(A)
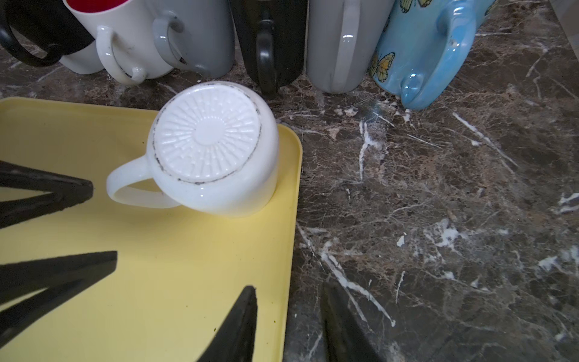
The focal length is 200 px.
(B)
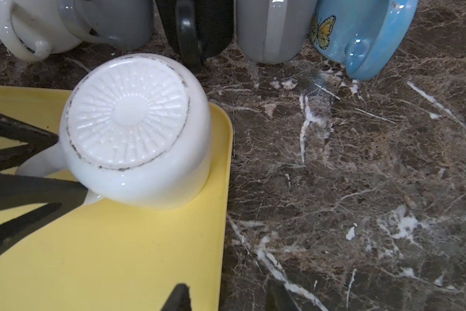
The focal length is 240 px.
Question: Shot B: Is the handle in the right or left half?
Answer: right

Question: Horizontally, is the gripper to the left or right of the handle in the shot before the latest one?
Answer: right

